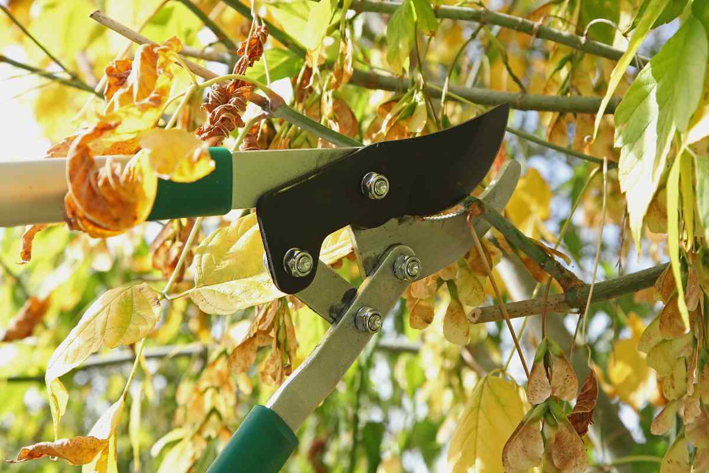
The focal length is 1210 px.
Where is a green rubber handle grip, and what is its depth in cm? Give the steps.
Location: (197, 192)
Endpoints: (148, 219), (233, 172)
Apparent size = sqrt((233 - 148)^2 + (219 - 172)^2) = 97 px
Actual size: about 4.5 cm
Depth = focal length * actual size / apparent size = 1210 * 4.5 / 97 = 56.1 cm
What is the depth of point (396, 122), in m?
0.696
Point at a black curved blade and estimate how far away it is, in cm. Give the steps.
Location: (407, 194)
Endpoints: (263, 239), (503, 132)
Apparent size = sqrt((503 - 263)^2 + (239 - 132)^2) = 263 px
Actual size: about 13.6 cm
Depth = focal length * actual size / apparent size = 1210 * 13.6 / 263 = 62.6 cm
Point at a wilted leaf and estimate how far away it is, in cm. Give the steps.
Location: (101, 333)
Endpoints: (47, 388), (149, 287)
Apparent size = sqrt((149 - 47)^2 + (388 - 287)^2) = 144 px
Actual size: about 7.5 cm
Depth = focal length * actual size / apparent size = 1210 * 7.5 / 144 = 63.0 cm
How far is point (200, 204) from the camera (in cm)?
55.6
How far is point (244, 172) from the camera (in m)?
0.576
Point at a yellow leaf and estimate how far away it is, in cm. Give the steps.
Location: (242, 267)
Endpoints: (194, 281), (347, 235)
Apparent size = sqrt((347 - 194)^2 + (281 - 235)^2) = 160 px
Actual size: about 8.7 cm
Depth = focal length * actual size / apparent size = 1210 * 8.7 / 160 = 65.8 cm
